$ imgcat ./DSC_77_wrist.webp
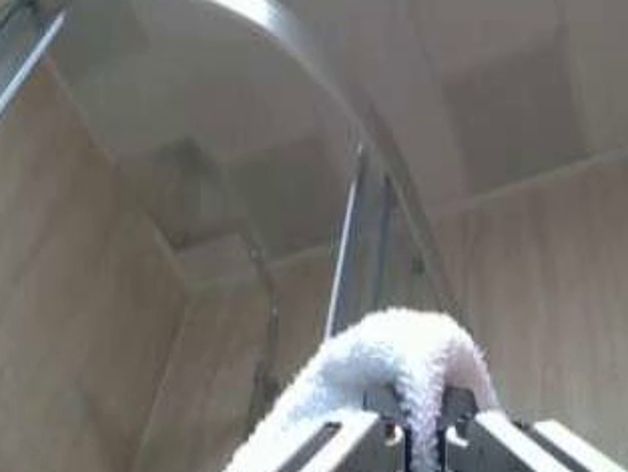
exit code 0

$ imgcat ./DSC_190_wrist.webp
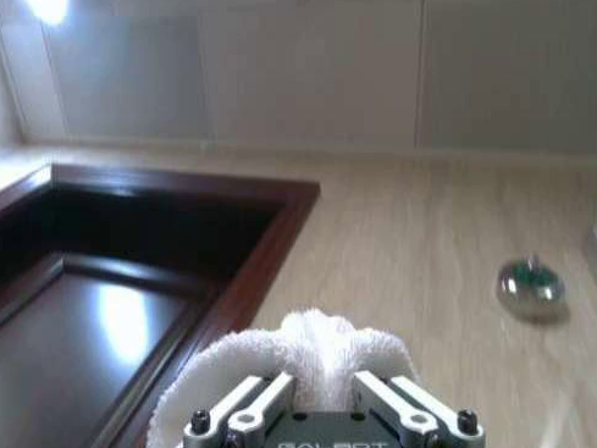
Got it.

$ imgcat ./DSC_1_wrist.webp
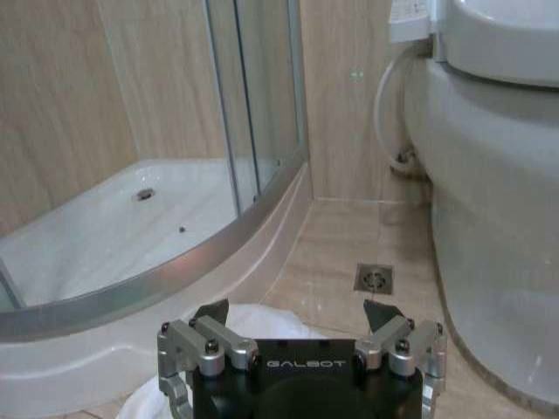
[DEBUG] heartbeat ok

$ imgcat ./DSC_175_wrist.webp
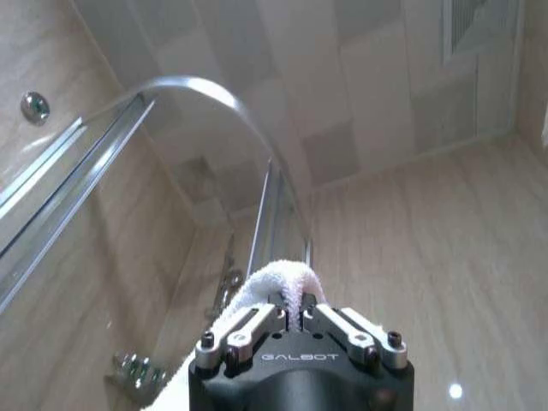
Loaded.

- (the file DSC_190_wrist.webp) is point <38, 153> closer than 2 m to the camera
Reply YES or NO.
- YES
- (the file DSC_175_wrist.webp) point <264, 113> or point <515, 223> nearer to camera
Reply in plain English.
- Point <515, 223> is closer to the camera.
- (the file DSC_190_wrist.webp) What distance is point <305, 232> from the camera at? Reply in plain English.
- 0.83 m from the camera.
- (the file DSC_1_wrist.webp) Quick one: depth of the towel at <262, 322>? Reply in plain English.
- It's about 0.55 m away.
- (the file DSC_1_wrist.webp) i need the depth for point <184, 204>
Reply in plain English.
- The depth is 1.09 m.
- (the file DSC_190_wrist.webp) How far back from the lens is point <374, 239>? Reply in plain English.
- 0.79 m, roughly.
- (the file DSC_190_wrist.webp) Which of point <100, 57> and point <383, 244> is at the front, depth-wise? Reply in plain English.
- Closer: point <383, 244>
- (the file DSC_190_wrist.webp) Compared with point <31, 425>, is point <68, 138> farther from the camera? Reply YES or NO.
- YES
